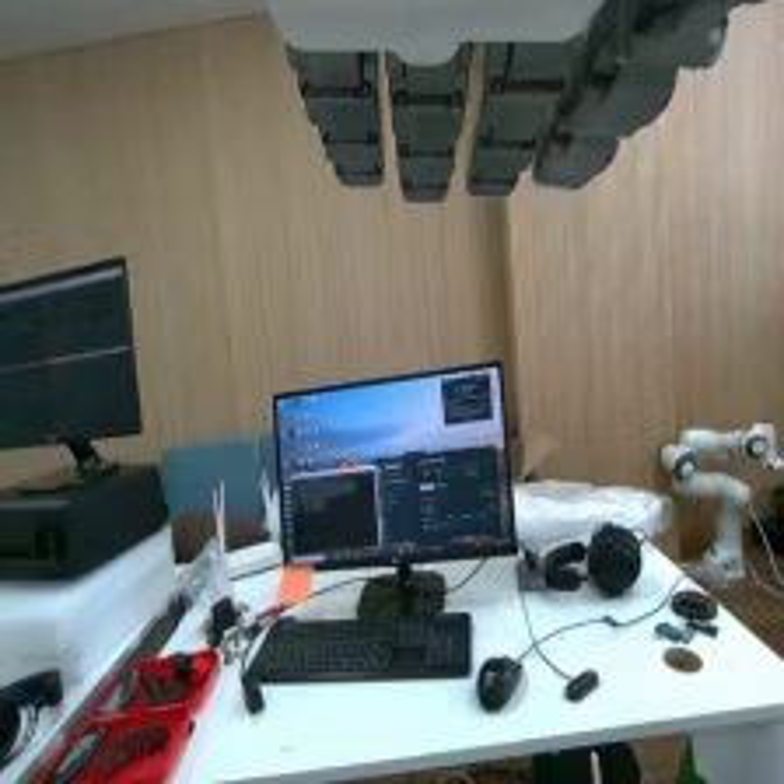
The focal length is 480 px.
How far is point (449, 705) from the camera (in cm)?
81.0
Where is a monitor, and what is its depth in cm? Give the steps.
Pixel: (400, 470)
Edges: (281, 493), (508, 475)
Apparent size = sqrt((508 - 281)**2 + (493 - 475)**2) = 228 px
Actual size ~ 52.6 cm
Distance from the camera = focal length * actual size / apparent size = 480 * 52.6 / 228 = 110.7 cm
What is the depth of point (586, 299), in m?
2.55
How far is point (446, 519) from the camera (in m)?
1.07
